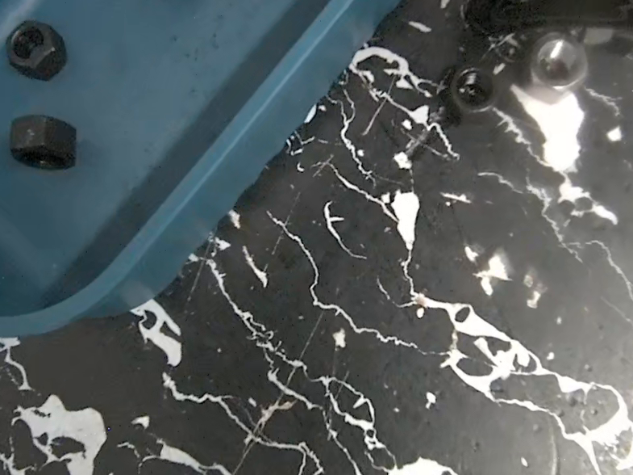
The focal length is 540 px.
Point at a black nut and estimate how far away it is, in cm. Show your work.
Pixel: (37, 52)
Edge pixels: (14, 29), (57, 72)
Size in the image = √((57 - 14)² + (72 - 29)²) = 61 px
True size ≈ 2.5 cm
Distance from the camera = focal length × true size / size in the image = 540 × 2.5 / 61 = 22.1 cm
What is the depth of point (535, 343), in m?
0.22
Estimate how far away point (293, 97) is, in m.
0.19
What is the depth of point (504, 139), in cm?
23.2
